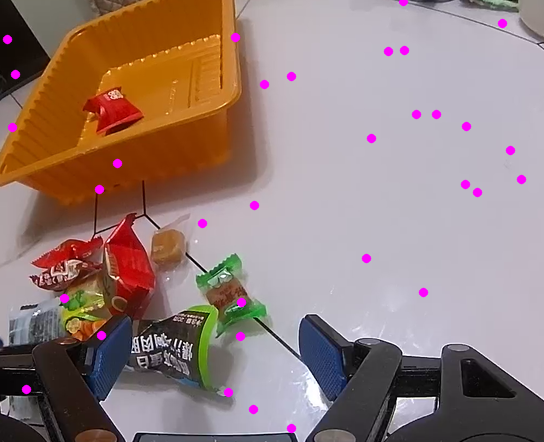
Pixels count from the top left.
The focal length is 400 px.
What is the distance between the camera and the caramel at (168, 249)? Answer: 25.1 centimeters
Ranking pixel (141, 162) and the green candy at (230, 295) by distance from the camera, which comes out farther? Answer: Pixel (141, 162)
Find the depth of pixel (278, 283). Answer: 23.6 centimeters
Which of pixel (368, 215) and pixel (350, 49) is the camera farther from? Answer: Pixel (350, 49)
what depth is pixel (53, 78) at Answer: 36.4 centimeters
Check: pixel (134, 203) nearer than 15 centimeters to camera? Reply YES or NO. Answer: NO
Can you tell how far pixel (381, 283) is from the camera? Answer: 22.1 centimeters
